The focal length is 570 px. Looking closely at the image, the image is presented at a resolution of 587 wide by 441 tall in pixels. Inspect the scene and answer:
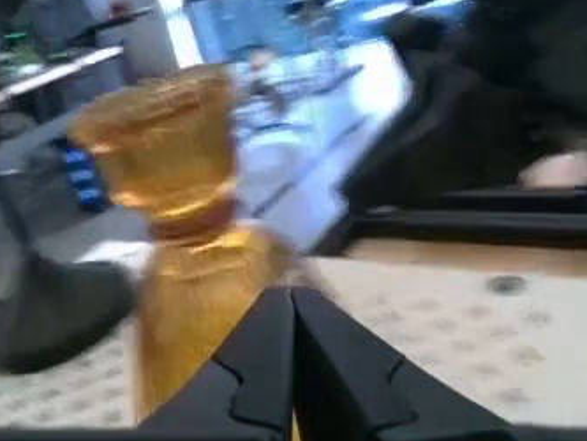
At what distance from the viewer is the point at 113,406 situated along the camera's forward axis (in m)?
0.182

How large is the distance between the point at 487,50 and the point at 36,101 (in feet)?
11.719

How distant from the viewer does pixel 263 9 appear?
4.230 metres

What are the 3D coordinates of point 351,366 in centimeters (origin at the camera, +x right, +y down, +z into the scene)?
(0.7, 1.9, 7.4)

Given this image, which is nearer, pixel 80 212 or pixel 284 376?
pixel 284 376

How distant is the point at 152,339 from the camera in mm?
144

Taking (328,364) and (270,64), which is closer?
(328,364)

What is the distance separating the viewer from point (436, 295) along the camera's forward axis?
19.7cm

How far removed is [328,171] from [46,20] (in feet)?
6.682

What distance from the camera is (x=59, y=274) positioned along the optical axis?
0.222 metres

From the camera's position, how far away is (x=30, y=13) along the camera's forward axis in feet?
11.004

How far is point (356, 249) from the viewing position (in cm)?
55.6

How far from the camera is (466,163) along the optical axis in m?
0.262

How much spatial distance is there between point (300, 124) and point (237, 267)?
3.779m

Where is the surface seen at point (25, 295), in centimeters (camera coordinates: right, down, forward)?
(-10.4, 2.9, 21.2)

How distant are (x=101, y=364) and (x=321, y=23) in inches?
167.42

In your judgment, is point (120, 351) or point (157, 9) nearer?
point (120, 351)
